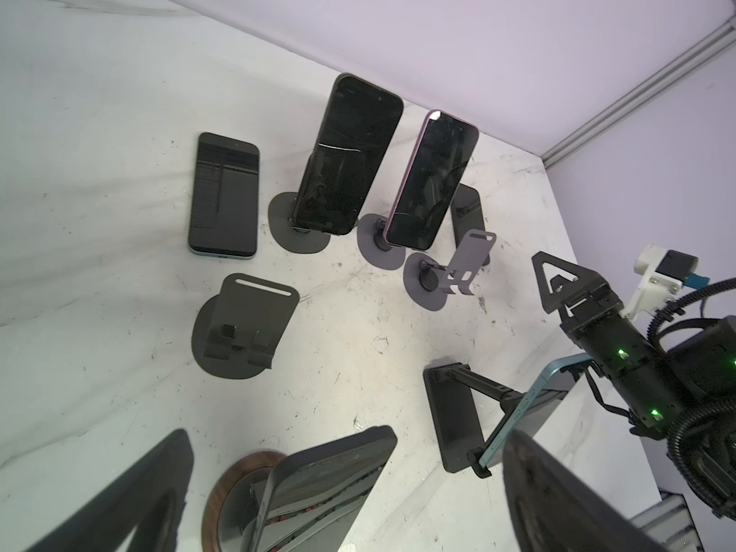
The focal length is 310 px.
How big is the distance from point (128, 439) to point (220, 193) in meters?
0.239

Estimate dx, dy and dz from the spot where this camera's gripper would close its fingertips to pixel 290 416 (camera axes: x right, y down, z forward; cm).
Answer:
(-7.4, 8.4, 22.2)

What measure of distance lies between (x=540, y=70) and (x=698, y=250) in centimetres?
43.6

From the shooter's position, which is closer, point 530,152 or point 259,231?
point 259,231

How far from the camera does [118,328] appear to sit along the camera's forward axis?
0.266 m

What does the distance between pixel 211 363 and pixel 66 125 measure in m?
0.268

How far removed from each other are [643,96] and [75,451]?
1.056 metres

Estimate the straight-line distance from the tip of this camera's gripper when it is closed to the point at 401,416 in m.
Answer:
0.309

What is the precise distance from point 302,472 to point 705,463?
364 mm

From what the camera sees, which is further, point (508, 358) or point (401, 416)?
point (508, 358)

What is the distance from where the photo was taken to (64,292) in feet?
0.836

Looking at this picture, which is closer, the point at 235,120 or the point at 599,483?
the point at 235,120

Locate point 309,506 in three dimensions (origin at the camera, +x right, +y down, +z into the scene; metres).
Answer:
(-0.032, 0.116, 0.168)

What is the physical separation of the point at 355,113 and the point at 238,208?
169 millimetres

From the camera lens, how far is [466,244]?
39.3 centimetres

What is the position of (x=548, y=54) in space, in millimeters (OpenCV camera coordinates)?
(340, -391, 604)

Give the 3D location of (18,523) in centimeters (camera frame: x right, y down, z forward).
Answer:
(-24.3, 16.1, 20.4)

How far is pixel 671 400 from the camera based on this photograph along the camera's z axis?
1.020ft

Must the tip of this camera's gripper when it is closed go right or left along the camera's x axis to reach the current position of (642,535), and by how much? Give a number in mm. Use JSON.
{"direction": "right", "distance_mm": 58}

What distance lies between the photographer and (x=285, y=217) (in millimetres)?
388

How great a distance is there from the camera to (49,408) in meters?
0.229

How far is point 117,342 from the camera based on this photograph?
263 mm

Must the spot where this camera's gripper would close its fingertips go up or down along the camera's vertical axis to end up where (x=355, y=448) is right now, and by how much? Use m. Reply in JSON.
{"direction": "down", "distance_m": 0.031}

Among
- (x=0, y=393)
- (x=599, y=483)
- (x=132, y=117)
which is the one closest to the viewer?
(x=0, y=393)

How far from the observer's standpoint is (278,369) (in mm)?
326

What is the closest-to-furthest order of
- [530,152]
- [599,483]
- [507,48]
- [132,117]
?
[132,117], [599,483], [507,48], [530,152]

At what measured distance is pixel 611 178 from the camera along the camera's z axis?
0.748 metres
